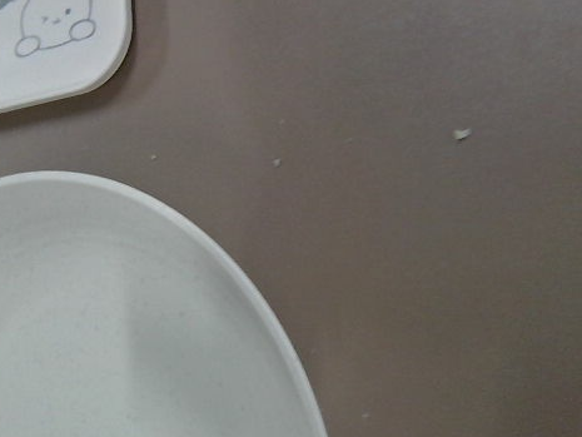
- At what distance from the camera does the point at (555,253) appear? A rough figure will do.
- roughly 9 inches
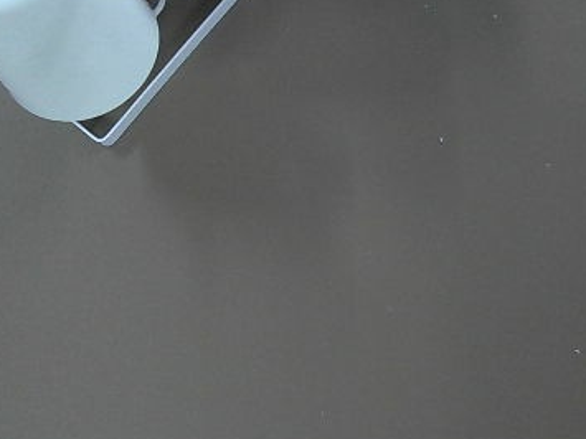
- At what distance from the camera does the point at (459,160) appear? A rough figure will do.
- roughly 17 inches
